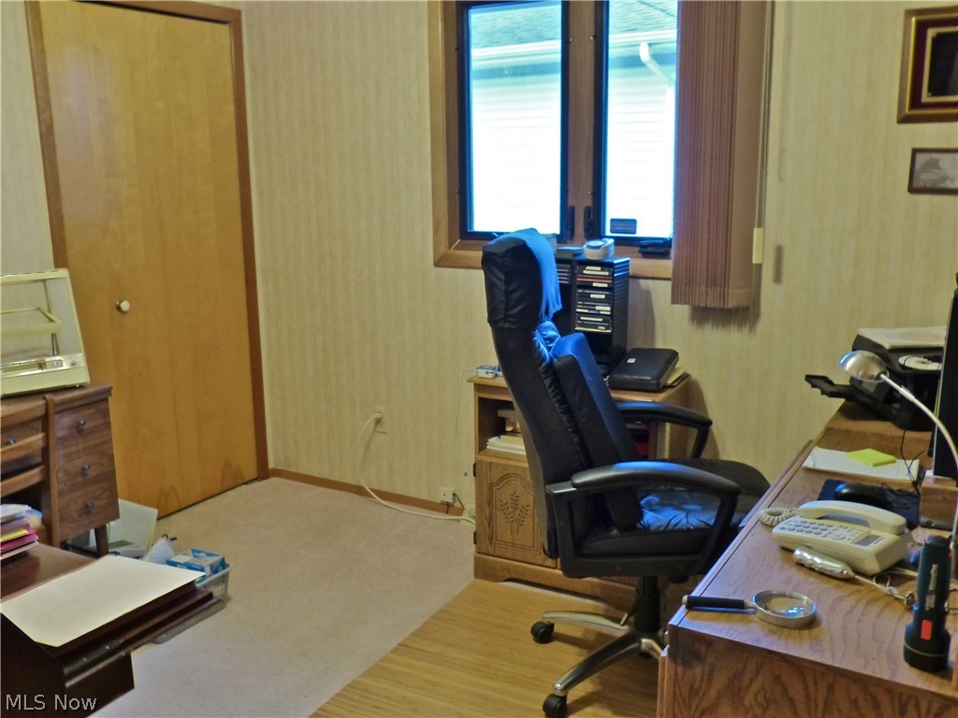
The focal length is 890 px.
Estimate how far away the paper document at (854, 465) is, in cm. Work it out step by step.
Edges: (809, 454), (919, 472)
Real size ~ 24.8 cm
Size in pixels = sqrt((919 - 809)**2 + (472 - 454)**2) = 111 px
Distance from the camera = focal length * real size / size in pixels = 890 * 24.8 / 111 = 198.8 cm
